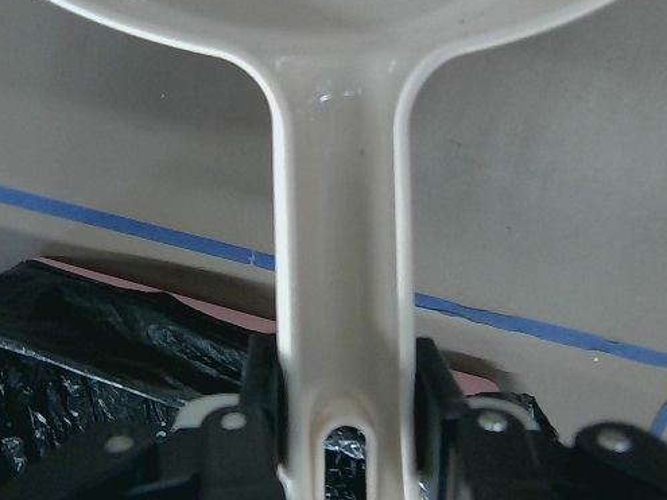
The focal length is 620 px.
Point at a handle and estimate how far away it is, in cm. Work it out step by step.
Location: (341, 157)
Endpoints: (278, 312), (411, 308)
Size in the image = sqrt((411 - 278)^2 + (312 - 308)^2) = 133 px
True size: about 3.0 cm
Distance = focal length * true size / size in the image = 620 * 3.0 / 133 = 14.0 cm
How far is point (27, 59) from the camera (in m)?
0.334
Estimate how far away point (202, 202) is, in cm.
35.1
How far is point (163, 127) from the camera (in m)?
0.341
